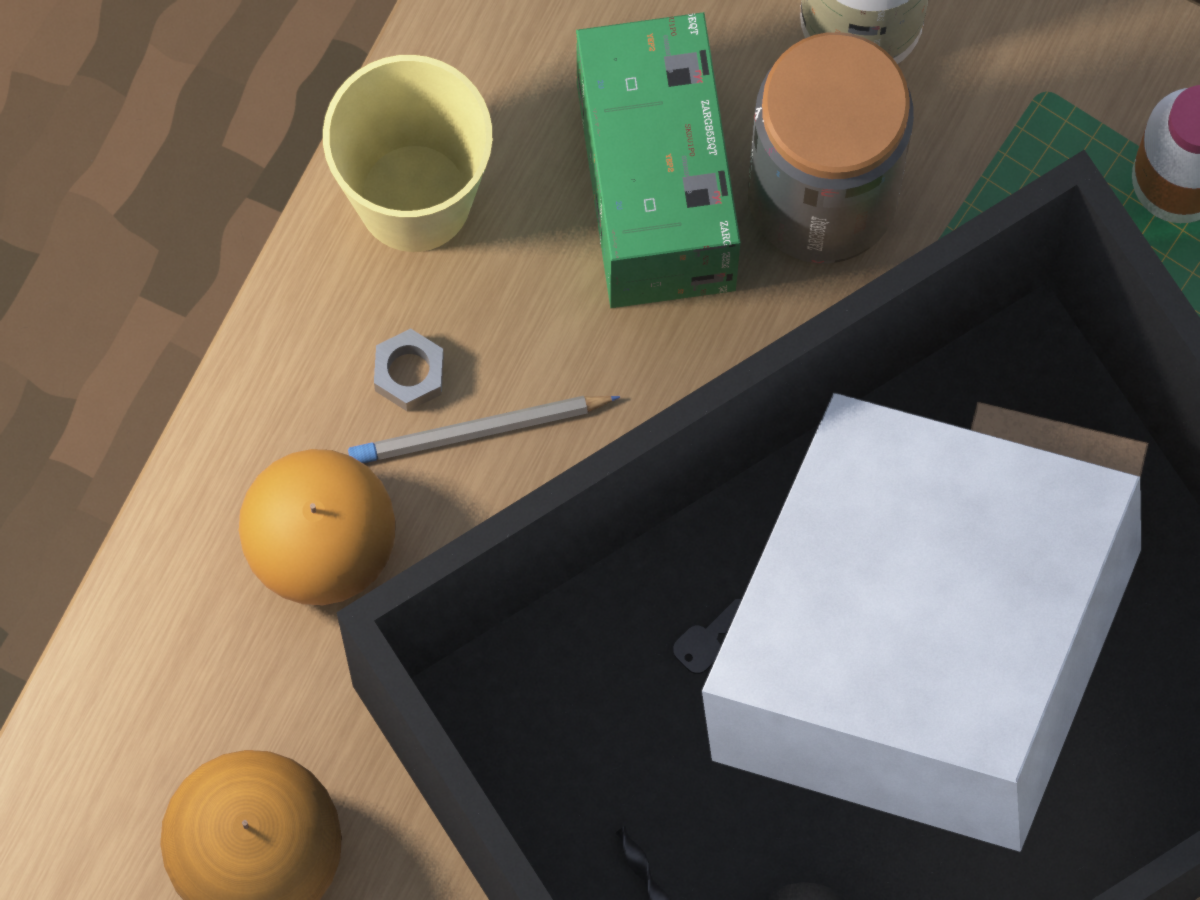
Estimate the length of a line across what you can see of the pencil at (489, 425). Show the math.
Physical size ≈ 13.2 cm
Edge pixels: (352, 456), (619, 396)
Size in pixels = √((619 - 352)² + (456 - 396)²) = 274 px
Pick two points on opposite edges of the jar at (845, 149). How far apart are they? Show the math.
Physical size ≈ 7.2 cm
Edge pixels: (753, 136), (906, 158)
Size in pixels = √((906 - 753)² + (158 - 136)²) = 155 px
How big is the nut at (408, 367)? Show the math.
Physical size ≈ 3.9 cm
Edge pixels: (406, 410), (411, 329)
Size in pixels = √((411 - 406)² + (410 - 329)²) = 81 px
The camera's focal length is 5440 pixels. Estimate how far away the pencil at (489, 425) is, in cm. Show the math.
Distance = focal length · physical size / size in pixels = 5440 · 13.2 / 274 = 262.1 cm
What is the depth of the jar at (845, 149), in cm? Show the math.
Distance = focal length · physical size / size in pixels = 5440 · 7.2 / 155 = 252.7 cm
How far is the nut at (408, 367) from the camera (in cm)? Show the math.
Distance = focal length · physical size / size in pixels = 5440 · 3.9 / 81 = 261.9 cm
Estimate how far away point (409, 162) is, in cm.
264.4
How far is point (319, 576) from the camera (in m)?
2.54
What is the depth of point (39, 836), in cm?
257.0
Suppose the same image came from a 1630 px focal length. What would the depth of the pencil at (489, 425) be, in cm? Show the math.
Distance = focal length · physical size / size in pixels = 1630 · 13.2 / 274 = 78.5 cm
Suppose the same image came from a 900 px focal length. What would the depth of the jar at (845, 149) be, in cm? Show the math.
Distance = focal length · physical size / size in pixels = 900 · 7.2 / 155 = 41.8 cm
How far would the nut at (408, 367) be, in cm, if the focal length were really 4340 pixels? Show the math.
Distance = focal length · physical size / size in pixels = 4340 · 3.9 / 81 = 209.0 cm
